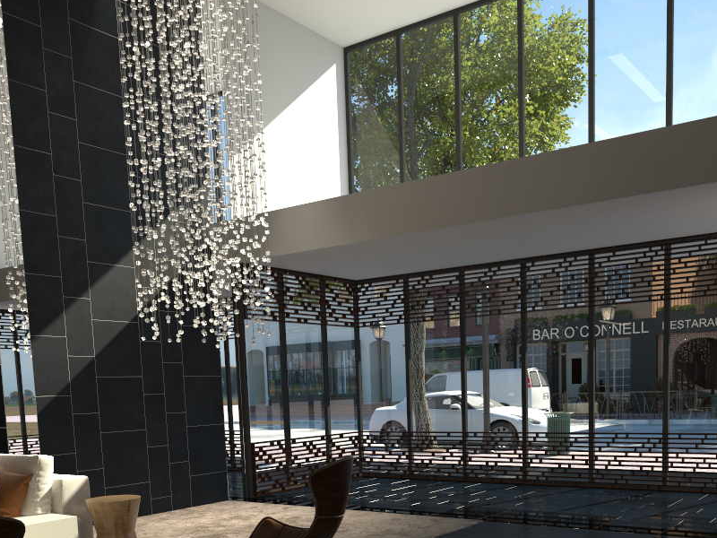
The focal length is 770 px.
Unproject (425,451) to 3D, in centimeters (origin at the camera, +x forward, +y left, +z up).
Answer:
(1028, -90, -241)

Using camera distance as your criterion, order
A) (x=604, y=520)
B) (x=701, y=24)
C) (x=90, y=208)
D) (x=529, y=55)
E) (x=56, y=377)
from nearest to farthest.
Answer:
(x=604, y=520), (x=56, y=377), (x=90, y=208), (x=701, y=24), (x=529, y=55)

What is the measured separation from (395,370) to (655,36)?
4937mm

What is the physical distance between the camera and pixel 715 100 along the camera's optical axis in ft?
28.7

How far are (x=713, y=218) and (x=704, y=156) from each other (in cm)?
150

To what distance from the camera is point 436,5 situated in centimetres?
1074

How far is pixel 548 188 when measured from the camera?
23.8 feet

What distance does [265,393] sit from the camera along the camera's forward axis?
31.7ft

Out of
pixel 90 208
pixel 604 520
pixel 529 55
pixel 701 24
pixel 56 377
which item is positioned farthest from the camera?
pixel 529 55

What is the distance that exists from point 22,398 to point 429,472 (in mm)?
5283

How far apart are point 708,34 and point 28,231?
280 inches

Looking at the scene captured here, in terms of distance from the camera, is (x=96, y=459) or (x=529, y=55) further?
(x=529, y=55)

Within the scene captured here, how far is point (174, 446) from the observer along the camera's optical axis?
8399 mm

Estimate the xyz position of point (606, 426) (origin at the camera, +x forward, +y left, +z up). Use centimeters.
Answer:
(892, -293, -180)

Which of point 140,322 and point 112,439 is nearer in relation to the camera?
point 112,439

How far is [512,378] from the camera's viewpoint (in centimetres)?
973

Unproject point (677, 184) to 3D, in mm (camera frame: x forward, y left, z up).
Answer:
(6578, -2581, 666)

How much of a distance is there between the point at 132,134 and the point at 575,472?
616 cm

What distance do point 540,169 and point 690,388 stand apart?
3159 millimetres

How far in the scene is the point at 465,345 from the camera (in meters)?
10.2

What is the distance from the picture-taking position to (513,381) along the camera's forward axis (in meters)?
9.72

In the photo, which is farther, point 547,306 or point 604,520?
point 547,306

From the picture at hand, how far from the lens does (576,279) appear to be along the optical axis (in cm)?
932
